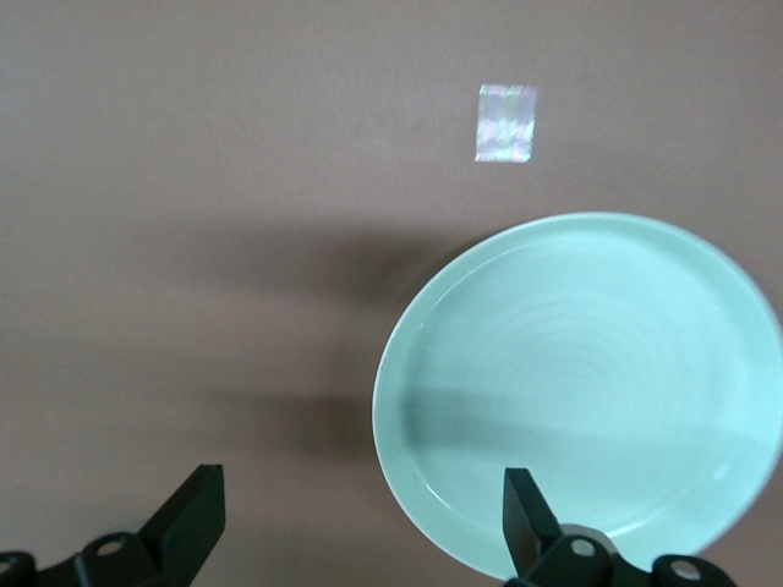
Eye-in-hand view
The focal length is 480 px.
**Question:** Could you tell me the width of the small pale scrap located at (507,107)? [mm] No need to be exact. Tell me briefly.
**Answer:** About 24mm.

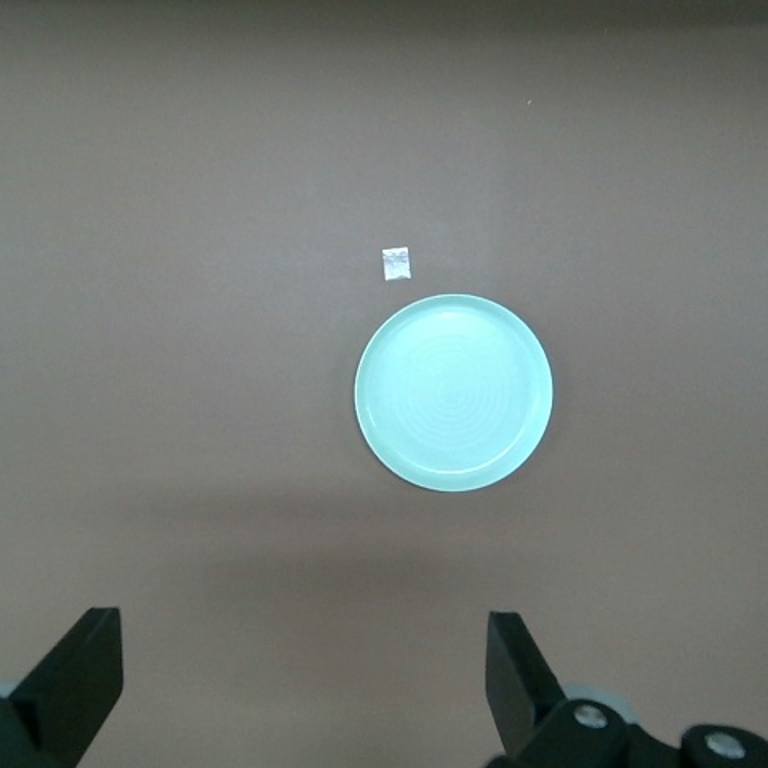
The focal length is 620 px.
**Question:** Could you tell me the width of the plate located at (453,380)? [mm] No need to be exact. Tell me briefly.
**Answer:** About 186mm.

